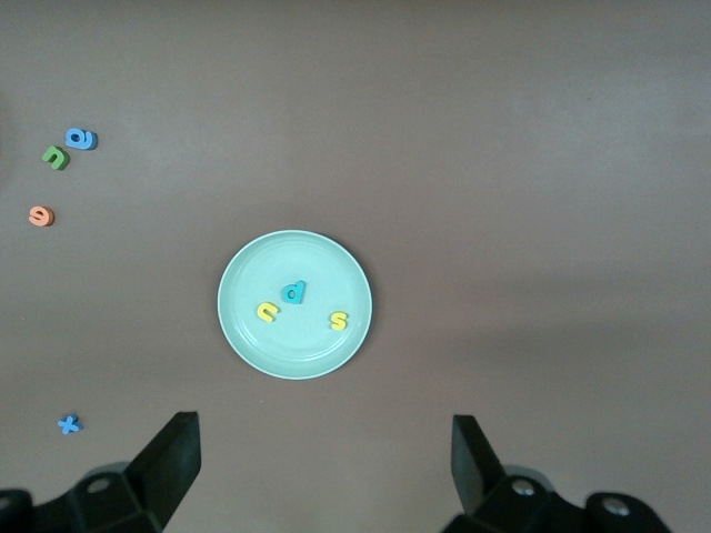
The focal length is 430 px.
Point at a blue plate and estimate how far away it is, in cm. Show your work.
Position in the image: (294, 271)
Opposite edges: (218, 304), (371, 304)
Apparent span = 371 - 218 = 153 px
True span: about 19.9 cm
Distance from the camera = focal length * true span / apparent span = 430 * 19.9 / 153 = 55.9 cm
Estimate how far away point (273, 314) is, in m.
0.57
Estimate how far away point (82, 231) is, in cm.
56.7
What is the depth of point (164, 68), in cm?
53.0
